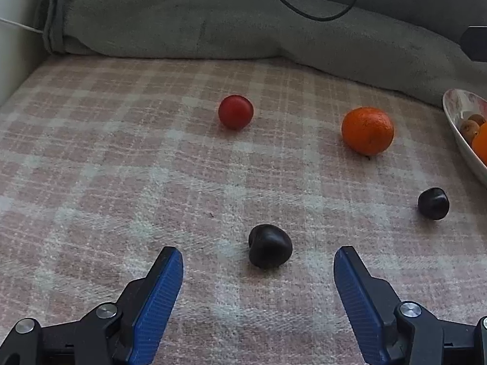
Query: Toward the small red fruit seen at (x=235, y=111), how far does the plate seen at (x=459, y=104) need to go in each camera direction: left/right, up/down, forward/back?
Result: left: 24.8 cm / down: 3.6 cm / back: 7.4 cm
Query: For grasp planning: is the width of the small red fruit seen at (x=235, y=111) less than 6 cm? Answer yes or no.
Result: yes
